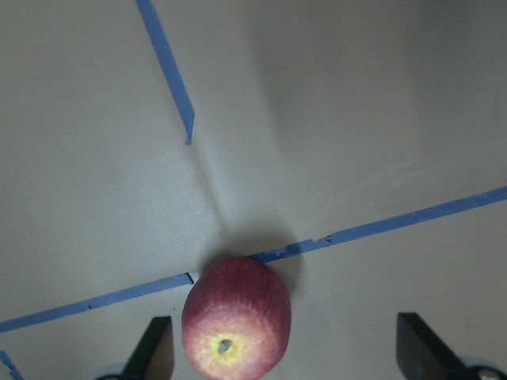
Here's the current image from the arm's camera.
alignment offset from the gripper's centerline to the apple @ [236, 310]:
Left 0.02 m and down 0.02 m.
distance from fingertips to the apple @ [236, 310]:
0.07 m.
